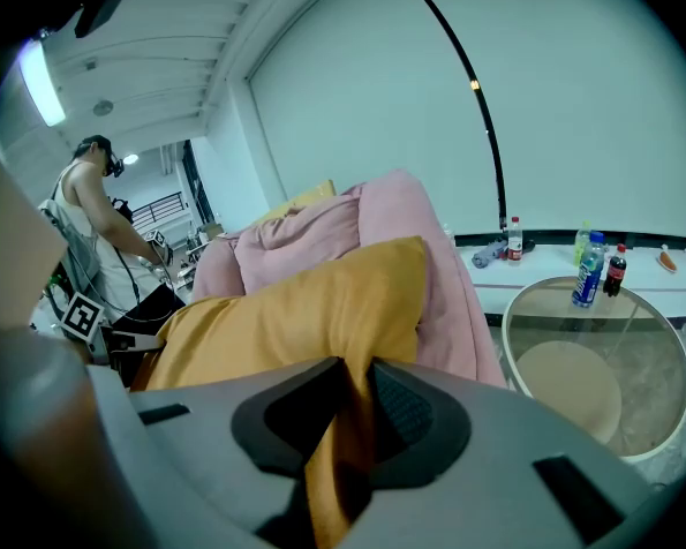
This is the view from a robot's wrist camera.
the depth at the spot at pixel x=466, y=228? -> About 844 millimetres
depth of the spot at pixel x=259, y=270 -> About 424 millimetres
From this vantage point, how far off is the spot at pixel x=276, y=267? -> About 409 millimetres
